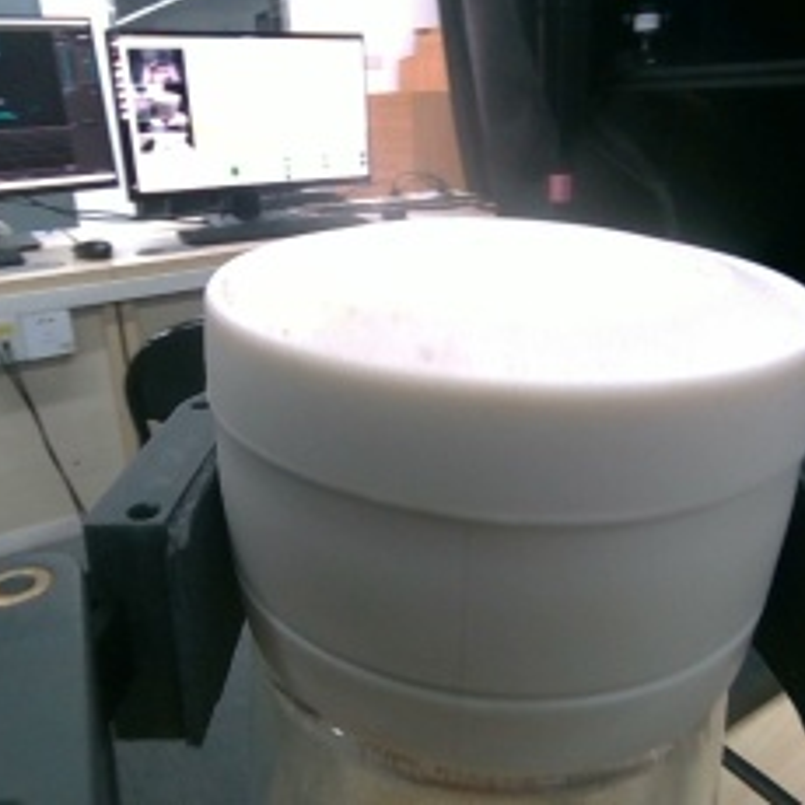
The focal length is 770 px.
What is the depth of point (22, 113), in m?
1.61
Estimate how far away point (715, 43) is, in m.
1.38
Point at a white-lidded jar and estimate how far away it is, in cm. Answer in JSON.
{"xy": [516, 491], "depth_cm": 5.7}
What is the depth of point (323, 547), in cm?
6.6
